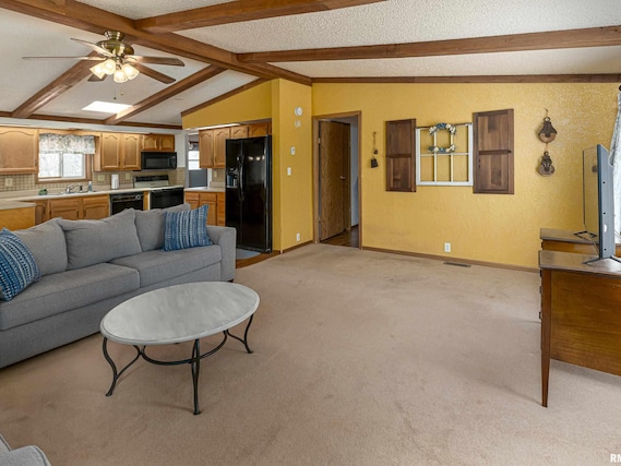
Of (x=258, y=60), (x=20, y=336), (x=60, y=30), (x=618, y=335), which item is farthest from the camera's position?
(x=258, y=60)

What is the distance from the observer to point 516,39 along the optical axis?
3.49 m

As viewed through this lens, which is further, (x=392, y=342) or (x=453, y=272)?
(x=453, y=272)

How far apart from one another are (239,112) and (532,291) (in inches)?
196

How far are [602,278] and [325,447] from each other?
1.64m

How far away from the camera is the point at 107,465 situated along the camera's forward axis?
1.68 metres

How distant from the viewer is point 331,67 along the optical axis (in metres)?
5.29

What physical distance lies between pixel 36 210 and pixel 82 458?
559cm

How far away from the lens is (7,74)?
14.9ft

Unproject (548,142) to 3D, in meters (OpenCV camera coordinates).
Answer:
(2.75, -1.05, 4.61)

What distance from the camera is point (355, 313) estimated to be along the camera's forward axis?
349 centimetres

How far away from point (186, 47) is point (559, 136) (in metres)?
4.31

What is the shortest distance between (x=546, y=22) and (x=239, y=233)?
4.66 m

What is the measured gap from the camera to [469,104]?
198 inches

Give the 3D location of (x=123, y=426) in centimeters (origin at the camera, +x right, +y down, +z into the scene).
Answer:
(-95, 98, 195)

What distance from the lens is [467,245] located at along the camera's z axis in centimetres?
527

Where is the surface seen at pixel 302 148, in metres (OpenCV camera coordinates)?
(-0.13, -1.35, 6.26)

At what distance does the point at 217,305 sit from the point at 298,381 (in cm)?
70

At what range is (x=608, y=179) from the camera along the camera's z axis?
2104 millimetres

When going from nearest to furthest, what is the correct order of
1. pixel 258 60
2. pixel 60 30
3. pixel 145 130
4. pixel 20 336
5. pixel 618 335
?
pixel 618 335 → pixel 20 336 → pixel 60 30 → pixel 258 60 → pixel 145 130

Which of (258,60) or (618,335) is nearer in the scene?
(618,335)

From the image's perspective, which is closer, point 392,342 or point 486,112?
point 392,342

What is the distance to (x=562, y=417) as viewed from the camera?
2061 mm
